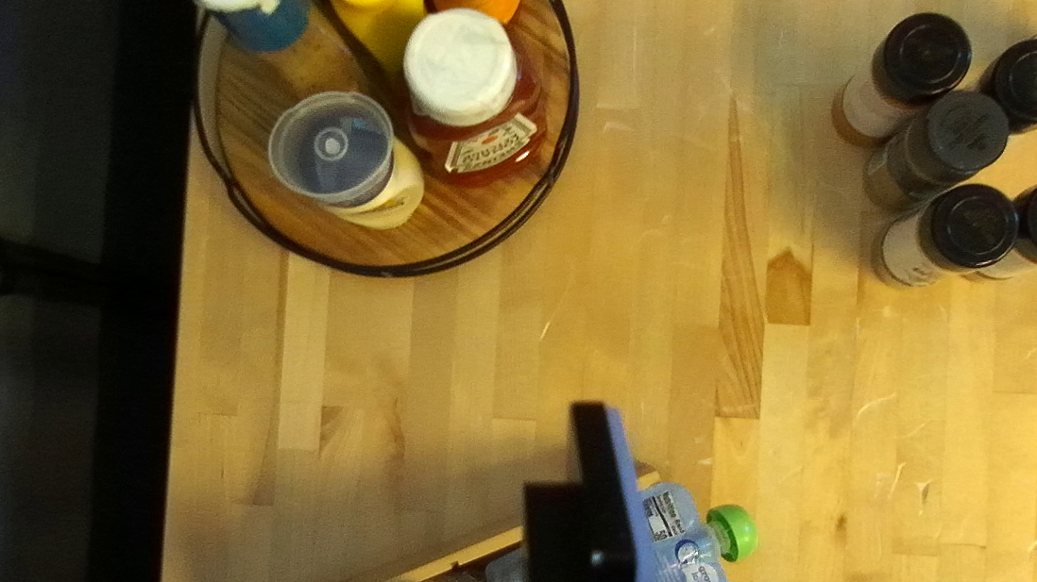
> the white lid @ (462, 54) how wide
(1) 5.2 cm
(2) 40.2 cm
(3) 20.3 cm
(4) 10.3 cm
(1) 5.2 cm
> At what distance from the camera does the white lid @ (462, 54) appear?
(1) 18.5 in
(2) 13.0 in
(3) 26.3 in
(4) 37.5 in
(1) 18.5 in
